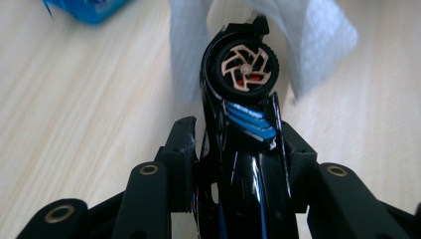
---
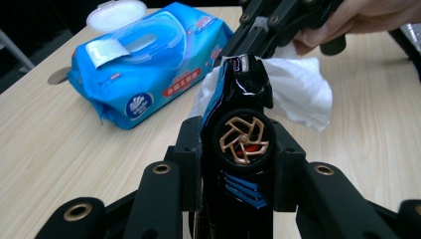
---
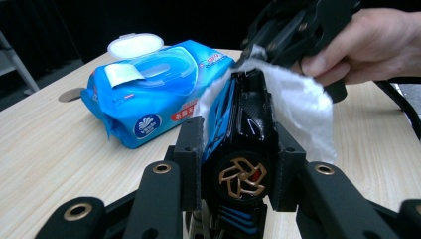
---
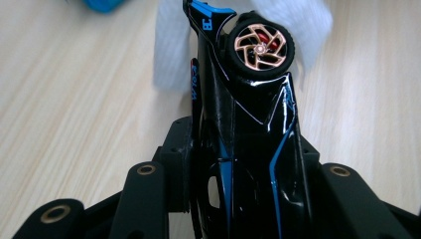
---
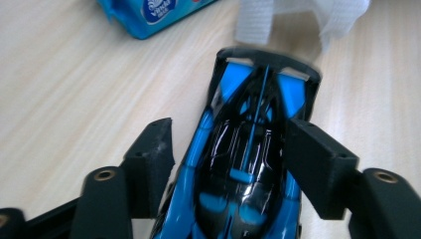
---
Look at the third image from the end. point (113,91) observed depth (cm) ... 25.8
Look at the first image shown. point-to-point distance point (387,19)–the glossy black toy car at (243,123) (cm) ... 15.9
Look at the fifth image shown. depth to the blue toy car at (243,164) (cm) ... 9.4
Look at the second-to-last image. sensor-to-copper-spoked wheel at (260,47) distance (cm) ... 7.2
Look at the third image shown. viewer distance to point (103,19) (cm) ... 109.2
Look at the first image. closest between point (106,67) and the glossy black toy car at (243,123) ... glossy black toy car at (243,123)
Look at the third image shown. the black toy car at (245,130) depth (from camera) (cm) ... 7.8
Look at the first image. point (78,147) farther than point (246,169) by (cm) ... 8.1
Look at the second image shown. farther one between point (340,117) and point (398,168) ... point (340,117)
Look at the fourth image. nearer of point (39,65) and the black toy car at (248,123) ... black toy car at (248,123)
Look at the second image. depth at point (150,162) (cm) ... 23.1
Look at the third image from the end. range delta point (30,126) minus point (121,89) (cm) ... 5.8
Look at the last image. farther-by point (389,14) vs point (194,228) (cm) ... 10.1
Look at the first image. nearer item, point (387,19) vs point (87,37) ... point (387,19)
